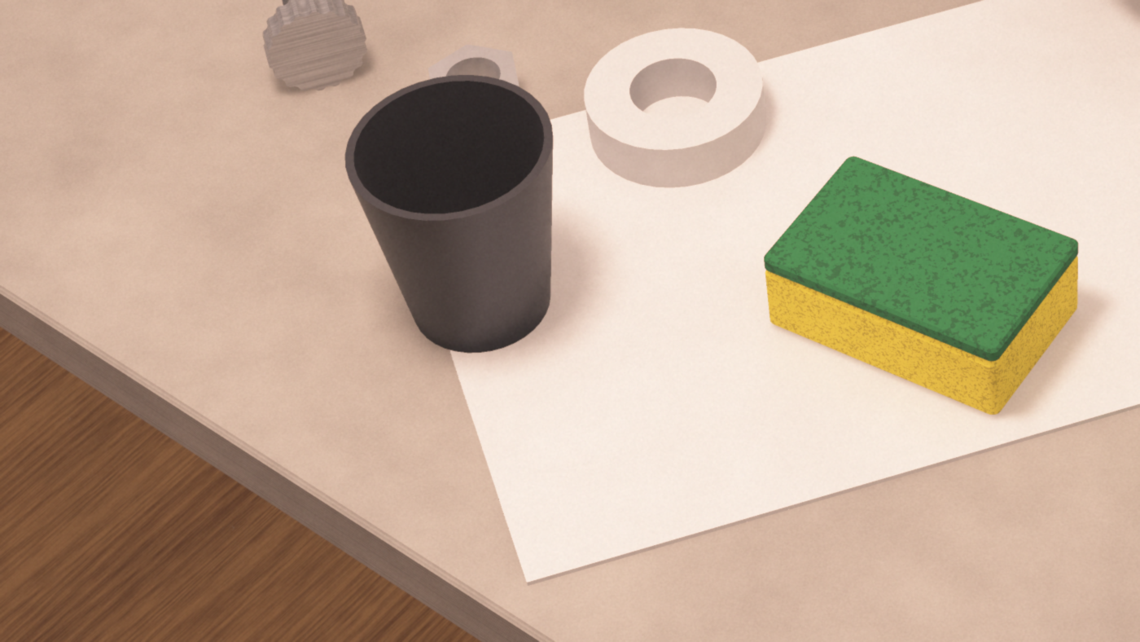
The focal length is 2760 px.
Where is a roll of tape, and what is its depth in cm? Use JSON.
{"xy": [683, 138], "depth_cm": 98.8}
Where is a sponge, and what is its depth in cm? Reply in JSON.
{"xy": [922, 283], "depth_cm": 90.6}
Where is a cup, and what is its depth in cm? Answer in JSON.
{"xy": [453, 168], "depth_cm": 96.1}
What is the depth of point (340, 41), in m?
1.047
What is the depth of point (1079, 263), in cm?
94.9
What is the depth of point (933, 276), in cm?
90.7
